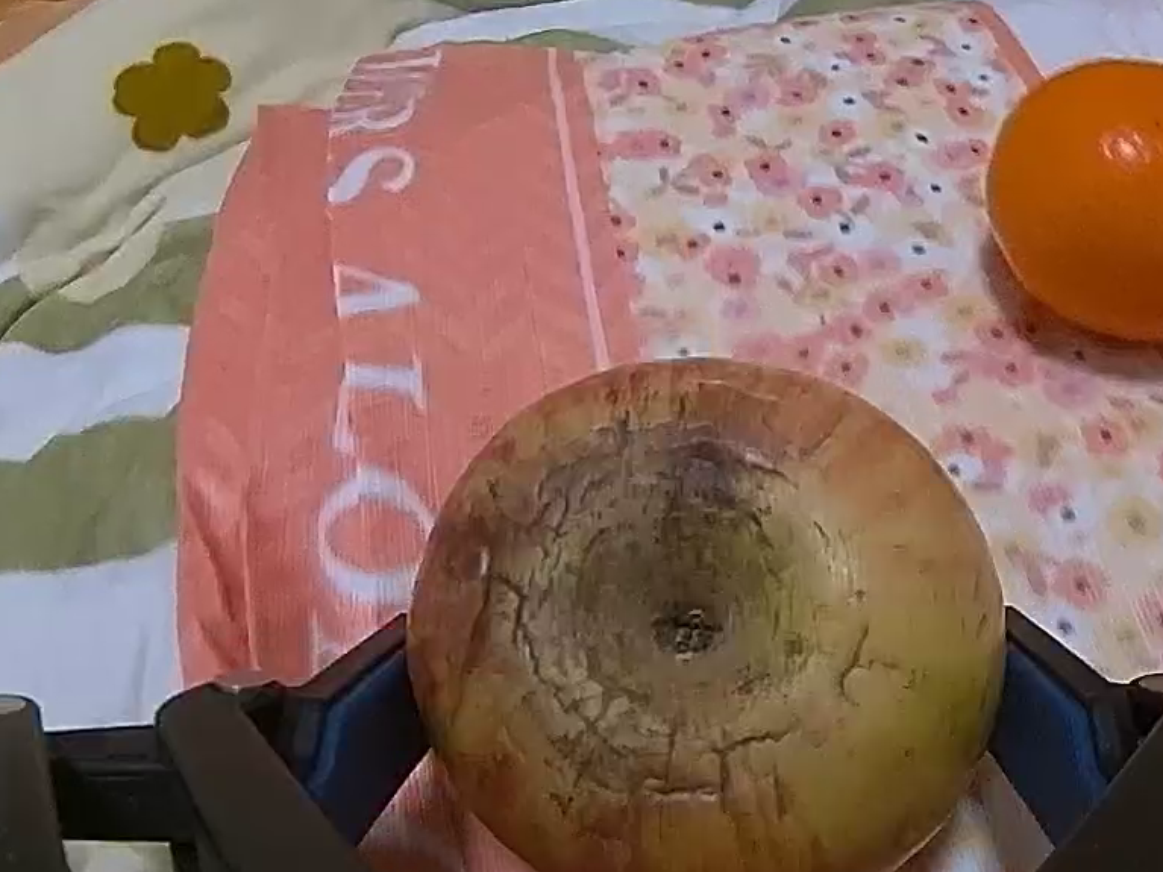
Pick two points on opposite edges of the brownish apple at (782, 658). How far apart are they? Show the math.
Physical size ~ 6.5 cm
Edges: (414, 597), (996, 694)
Size in the image = sqrt((996 - 414)**2 + (694 - 597)**2) = 590 px
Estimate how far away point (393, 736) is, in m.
0.124
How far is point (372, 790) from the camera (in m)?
0.119
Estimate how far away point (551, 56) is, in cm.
27.5
